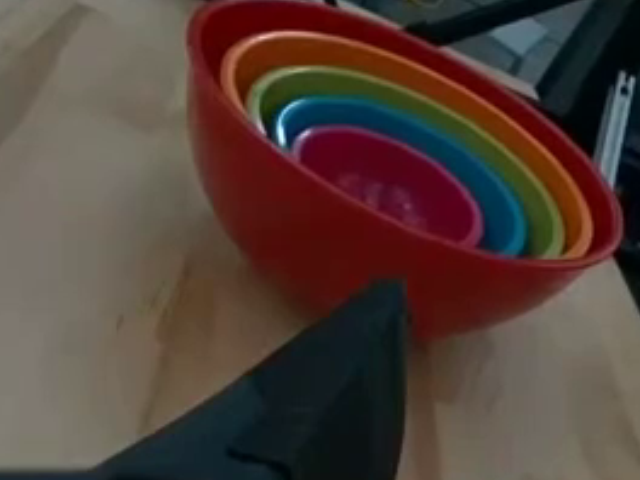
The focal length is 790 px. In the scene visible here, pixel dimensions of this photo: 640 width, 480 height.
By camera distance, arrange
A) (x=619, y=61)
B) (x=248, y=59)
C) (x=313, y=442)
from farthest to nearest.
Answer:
(x=619, y=61), (x=248, y=59), (x=313, y=442)

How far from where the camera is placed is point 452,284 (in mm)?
364

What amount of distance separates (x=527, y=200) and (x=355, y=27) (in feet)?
0.54

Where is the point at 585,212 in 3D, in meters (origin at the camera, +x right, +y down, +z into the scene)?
(0.155, -0.016, 0.443)

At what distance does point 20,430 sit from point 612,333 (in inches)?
14.77

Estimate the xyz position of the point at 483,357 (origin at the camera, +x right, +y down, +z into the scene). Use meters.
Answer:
(0.096, 0.069, 0.457)

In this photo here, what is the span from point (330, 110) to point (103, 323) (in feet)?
0.61

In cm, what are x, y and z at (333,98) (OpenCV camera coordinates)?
(0.9, -8.7, 48.6)

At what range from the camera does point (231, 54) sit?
0.43 m

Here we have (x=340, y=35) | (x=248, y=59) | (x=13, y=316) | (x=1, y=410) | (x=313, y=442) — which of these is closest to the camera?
(x=313, y=442)

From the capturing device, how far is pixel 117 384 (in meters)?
0.36

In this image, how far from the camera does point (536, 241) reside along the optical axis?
447 millimetres

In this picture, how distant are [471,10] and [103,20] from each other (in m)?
0.33

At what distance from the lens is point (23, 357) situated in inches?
13.89

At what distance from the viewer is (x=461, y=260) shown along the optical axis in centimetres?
35.3

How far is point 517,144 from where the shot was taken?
1.627 feet

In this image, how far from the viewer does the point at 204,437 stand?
0.07 meters

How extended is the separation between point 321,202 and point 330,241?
0.064 feet

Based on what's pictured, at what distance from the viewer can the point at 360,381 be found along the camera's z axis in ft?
0.26

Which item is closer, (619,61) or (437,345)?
(437,345)

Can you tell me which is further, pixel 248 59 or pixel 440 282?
pixel 248 59

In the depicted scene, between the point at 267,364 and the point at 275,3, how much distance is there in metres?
0.43

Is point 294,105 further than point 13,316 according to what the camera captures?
Yes
